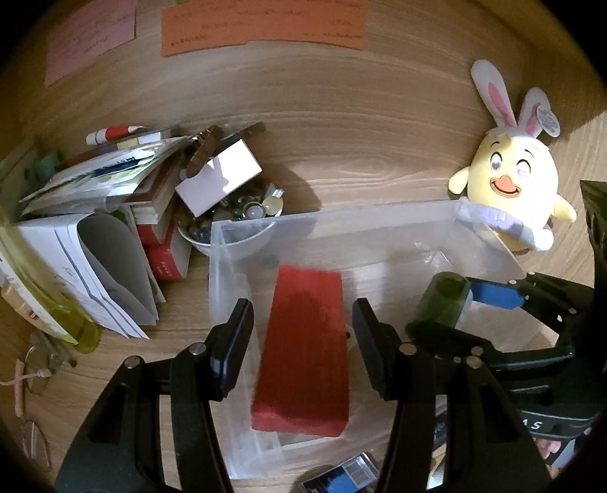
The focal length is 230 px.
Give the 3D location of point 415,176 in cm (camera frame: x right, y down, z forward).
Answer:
(16.7, -10.1, 30.7)

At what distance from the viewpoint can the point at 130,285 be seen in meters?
0.146

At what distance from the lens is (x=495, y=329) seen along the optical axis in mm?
177

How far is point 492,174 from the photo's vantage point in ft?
0.741

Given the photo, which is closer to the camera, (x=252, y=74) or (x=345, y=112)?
(x=252, y=74)

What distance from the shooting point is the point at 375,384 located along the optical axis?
2.90 inches

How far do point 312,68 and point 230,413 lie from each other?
0.918ft

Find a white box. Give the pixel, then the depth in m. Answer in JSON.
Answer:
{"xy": [219, 178], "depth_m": 0.180}

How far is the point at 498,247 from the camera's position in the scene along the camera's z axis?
17.2 centimetres

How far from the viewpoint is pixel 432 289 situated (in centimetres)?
15.1

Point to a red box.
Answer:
(305, 352)

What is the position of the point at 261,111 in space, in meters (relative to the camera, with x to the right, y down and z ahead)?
(-0.043, -0.139, 0.213)

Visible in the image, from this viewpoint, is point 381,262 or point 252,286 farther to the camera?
point 381,262

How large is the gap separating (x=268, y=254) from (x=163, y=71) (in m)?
0.217

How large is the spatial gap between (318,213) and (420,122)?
20.9cm

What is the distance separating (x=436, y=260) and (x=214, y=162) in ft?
0.859

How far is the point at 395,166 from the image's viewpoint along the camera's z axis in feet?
0.952

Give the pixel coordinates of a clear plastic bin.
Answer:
(380, 223)

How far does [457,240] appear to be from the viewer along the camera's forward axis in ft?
0.756
